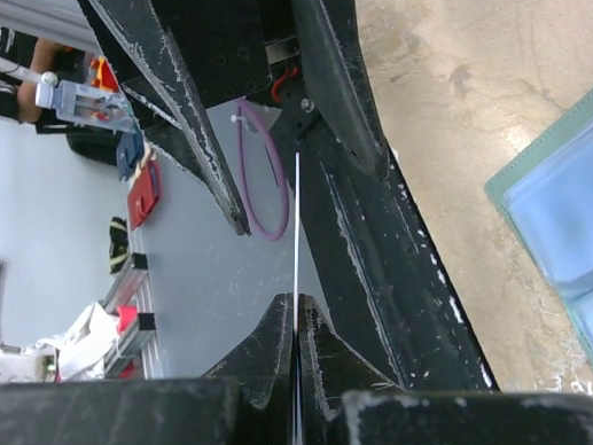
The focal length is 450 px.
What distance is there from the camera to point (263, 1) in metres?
0.180

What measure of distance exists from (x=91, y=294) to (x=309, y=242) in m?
2.243

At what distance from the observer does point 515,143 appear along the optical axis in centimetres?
26.3

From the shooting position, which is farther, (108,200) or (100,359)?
(108,200)

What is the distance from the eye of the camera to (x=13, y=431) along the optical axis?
0.031m

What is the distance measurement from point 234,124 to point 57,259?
215.4cm

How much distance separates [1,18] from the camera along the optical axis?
604 mm

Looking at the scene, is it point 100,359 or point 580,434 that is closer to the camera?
point 580,434

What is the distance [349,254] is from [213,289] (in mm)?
239

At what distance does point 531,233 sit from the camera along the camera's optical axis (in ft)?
0.775

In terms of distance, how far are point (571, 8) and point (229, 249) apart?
1.263 feet

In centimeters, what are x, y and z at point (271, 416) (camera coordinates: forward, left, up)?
(4.3, 0.2, -1.9)

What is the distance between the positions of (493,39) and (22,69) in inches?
64.52

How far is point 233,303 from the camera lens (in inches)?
19.81

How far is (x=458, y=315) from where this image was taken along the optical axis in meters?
0.280

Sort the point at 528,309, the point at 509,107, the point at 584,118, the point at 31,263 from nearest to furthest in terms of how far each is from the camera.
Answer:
the point at 584,118
the point at 528,309
the point at 509,107
the point at 31,263

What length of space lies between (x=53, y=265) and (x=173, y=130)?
2.448 meters

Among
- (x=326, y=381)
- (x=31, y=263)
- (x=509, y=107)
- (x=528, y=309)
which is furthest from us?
(x=31, y=263)

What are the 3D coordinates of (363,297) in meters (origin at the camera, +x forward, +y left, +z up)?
(0.341, -0.051, -0.057)

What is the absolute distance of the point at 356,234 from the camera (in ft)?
1.180

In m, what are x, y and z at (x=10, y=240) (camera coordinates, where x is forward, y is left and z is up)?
(2.241, 1.424, -0.089)

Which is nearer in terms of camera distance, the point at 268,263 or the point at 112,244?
the point at 268,263

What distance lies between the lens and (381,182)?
34.5 centimetres
